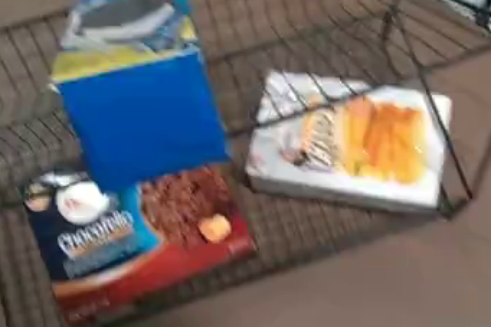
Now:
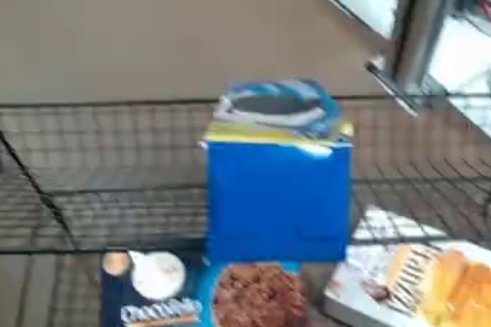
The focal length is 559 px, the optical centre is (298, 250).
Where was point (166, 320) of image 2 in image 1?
[103, 239]
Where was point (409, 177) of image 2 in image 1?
[302, 32]
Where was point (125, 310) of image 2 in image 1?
[62, 240]
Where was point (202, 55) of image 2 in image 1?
out of view
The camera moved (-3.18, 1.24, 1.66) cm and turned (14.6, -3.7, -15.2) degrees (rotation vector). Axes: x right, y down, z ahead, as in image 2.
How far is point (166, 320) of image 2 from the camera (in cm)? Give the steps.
In image 1: (103, 239)
Lens distortion: small
With the camera's turn undone = (103, 239) rotated by (-14.6, 3.7, 15.2) degrees = (130, 334)
Shift in x = 130 - 166 = -36 px
Pixels from centre = 130 - 298 = -168 px
Depth = (focal length * move right - pixels from centre * move ahead) / shift = (559 * (-3.18) - (-168) * 1.66) / (-36) = (-1777.62 - (-278.88)) / (-36) = -1498.74 / (-36) = 41.6 cm
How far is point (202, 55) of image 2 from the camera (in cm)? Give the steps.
In image 1: out of view, so can't triangulate
Depth by eye ≈ 61.9 cm
